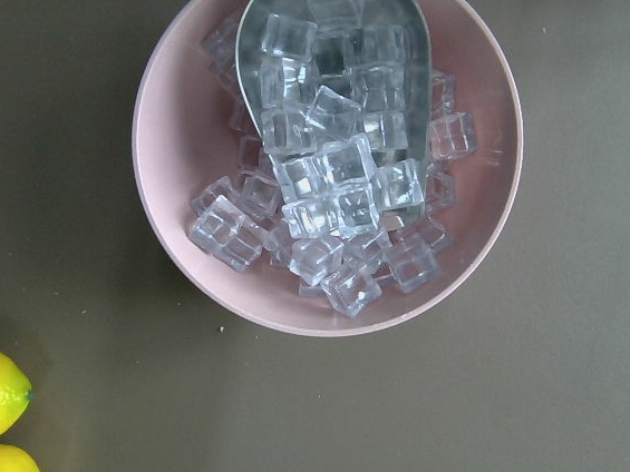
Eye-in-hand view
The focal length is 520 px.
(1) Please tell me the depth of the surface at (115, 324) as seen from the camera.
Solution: 37.1 cm
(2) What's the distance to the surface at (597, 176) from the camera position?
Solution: 35.6 cm
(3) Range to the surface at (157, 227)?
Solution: 26.8 cm
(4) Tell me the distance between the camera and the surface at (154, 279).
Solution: 36.9 cm
